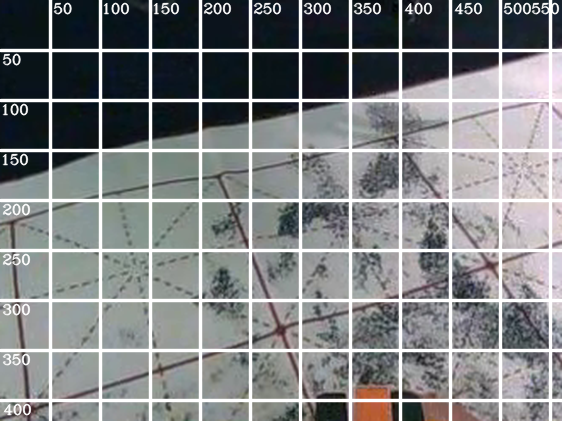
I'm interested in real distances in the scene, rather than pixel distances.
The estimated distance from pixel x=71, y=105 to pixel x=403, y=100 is 18.8 cm.
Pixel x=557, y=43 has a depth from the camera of 42.1 cm.
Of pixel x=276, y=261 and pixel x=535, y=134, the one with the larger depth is pixel x=535, y=134.
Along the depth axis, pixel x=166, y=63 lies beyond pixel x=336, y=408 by 26.3 cm.
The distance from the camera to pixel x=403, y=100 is 38.2 cm.
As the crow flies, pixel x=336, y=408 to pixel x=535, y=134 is 25.7 cm.
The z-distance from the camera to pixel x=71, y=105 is 38.4 cm.
